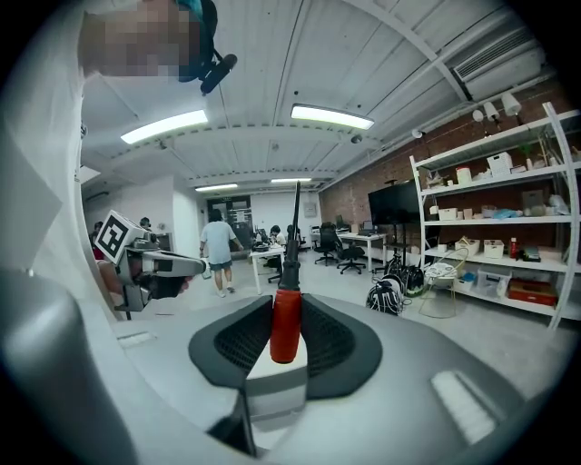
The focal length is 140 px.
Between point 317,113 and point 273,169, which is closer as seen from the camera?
point 317,113

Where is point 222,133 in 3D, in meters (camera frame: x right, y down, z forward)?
(-1.060, -1.542, 1.845)

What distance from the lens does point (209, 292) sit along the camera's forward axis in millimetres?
2365

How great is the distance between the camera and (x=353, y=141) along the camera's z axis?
196.5cm

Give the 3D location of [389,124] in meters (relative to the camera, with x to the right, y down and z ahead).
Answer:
(1.935, -1.964, 1.884)

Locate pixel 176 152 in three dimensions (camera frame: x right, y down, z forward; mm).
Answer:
(-2175, -1480, 2032)

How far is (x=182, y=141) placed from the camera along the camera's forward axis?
1.714 metres

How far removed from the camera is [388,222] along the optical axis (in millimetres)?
2272

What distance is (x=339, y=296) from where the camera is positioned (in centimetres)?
192.9

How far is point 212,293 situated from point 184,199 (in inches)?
106.61

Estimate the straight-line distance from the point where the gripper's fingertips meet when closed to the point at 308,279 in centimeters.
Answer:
285.9

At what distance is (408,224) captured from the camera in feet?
7.216

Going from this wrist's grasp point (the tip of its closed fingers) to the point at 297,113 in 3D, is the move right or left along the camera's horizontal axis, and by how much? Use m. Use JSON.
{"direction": "right", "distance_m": 0.116}

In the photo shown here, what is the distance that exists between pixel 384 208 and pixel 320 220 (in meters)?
3.210

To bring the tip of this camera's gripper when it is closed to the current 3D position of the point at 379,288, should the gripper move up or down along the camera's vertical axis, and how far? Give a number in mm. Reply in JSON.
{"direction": "down", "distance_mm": 610}

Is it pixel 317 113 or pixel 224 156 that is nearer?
pixel 317 113

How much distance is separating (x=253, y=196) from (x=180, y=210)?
9.160 ft

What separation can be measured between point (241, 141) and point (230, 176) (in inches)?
61.86

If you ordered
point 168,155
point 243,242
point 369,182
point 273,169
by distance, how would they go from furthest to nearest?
point 243,242 > point 273,169 > point 369,182 > point 168,155

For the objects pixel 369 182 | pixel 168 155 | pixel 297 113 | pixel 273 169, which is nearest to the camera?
pixel 297 113

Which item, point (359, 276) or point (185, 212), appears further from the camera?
point (185, 212)

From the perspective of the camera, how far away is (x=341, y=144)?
2511 millimetres

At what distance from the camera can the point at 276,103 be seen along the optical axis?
4.942ft

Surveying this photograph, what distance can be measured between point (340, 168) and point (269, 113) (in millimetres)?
3098

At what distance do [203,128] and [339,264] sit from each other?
387.6 cm

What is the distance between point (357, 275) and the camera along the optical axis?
2.544 m

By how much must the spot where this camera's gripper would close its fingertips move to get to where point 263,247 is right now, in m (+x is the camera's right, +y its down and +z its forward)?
(-0.410, 0.279, 2.192)
